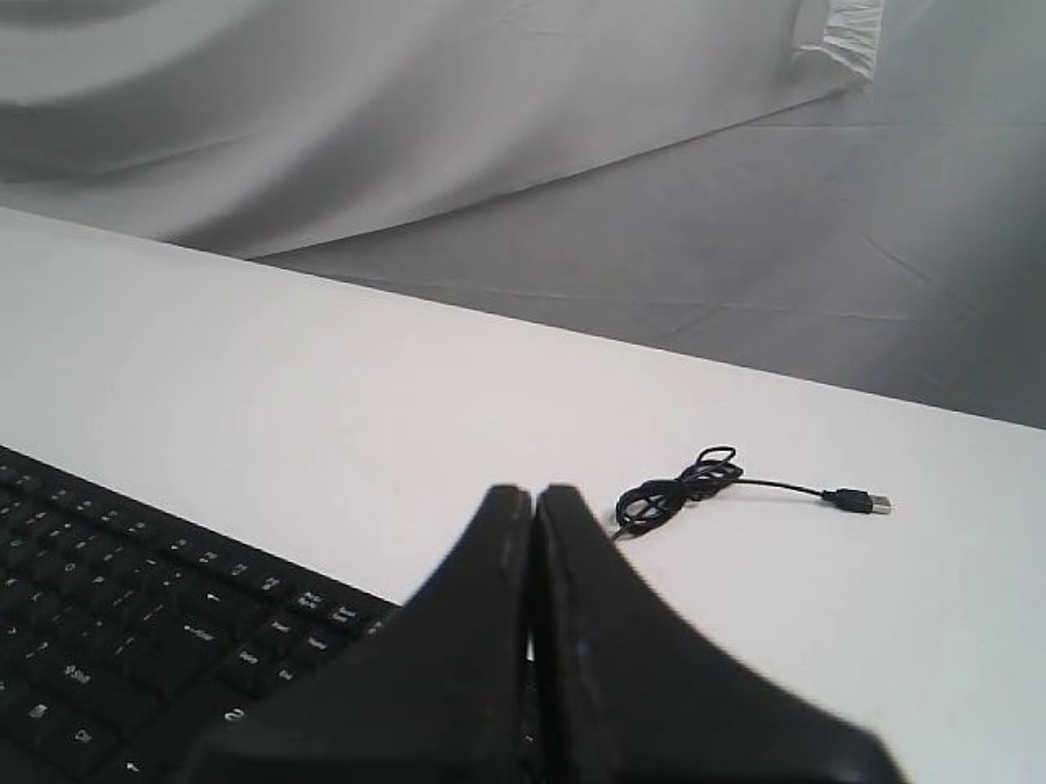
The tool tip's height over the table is 19.7 cm.
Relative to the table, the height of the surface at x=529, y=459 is 0.0 cm.
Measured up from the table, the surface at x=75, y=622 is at 1.9 cm.
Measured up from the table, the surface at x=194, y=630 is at 1.8 cm.
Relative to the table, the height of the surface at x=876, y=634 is 0.0 cm.
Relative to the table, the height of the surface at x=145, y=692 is 2.0 cm.
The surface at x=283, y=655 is 1.5 cm above the table.
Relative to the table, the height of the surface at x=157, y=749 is 2.0 cm.
